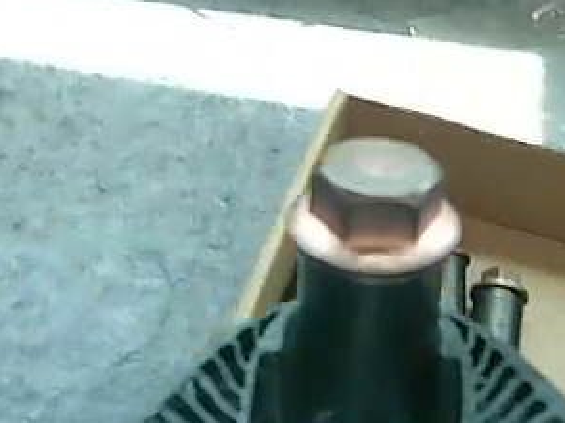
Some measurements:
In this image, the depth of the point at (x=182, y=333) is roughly 30.2 cm.
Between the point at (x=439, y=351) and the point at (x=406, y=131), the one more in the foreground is the point at (x=439, y=351).
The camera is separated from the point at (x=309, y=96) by 37.2 cm.
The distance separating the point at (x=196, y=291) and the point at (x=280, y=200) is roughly 5.0 cm.
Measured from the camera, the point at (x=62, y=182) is 33.8 cm away.
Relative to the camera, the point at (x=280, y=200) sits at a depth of 33.8 cm.
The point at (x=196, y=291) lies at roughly 31.2 cm from the camera.
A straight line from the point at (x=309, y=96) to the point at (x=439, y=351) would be 26.5 cm long.
